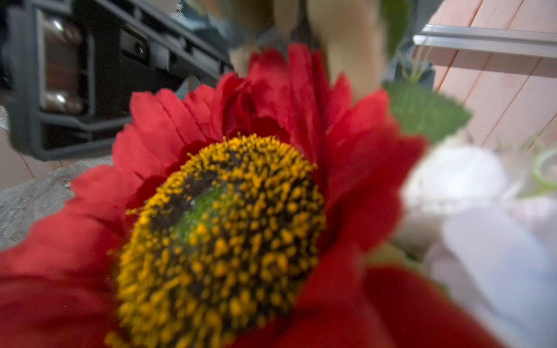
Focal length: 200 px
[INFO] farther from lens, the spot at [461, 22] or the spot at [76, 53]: The spot at [461, 22].
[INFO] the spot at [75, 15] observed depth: 0.063m.
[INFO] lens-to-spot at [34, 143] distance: 0.066m.
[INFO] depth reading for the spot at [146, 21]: 0.067m.
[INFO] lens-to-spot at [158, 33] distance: 0.069m.
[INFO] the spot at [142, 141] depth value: 0.071m.
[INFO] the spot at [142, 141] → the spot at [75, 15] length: 0.042m.
